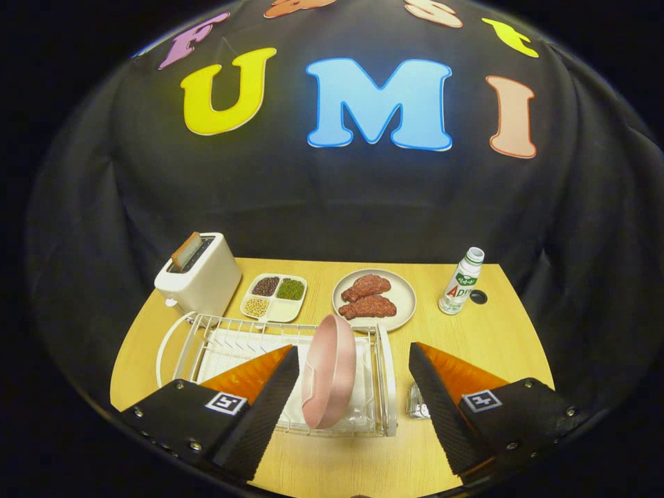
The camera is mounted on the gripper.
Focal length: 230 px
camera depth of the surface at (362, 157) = 0.51 m
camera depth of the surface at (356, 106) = 0.42 m
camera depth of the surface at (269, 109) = 0.44 m
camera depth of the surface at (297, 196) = 0.60 m
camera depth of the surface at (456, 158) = 0.47 m
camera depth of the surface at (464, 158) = 0.46 m
